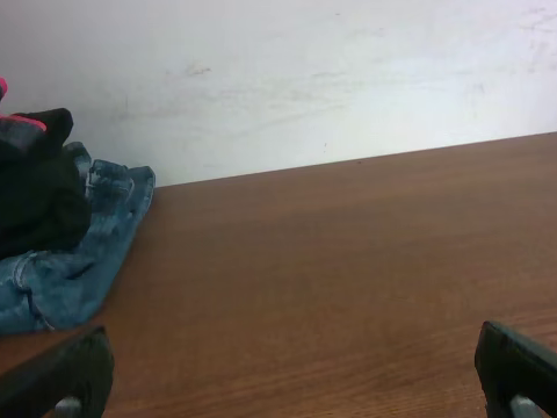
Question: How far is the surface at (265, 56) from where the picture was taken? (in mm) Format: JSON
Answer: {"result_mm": 557}

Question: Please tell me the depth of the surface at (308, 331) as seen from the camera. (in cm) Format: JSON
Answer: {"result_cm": 33.0}

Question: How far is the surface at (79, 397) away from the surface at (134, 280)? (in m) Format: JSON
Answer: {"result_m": 0.361}

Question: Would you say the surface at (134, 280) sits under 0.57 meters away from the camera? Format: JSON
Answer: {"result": true}

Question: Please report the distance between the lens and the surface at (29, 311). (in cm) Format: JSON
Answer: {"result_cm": 34.4}

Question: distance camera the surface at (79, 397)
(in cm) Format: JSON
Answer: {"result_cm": 8.4}

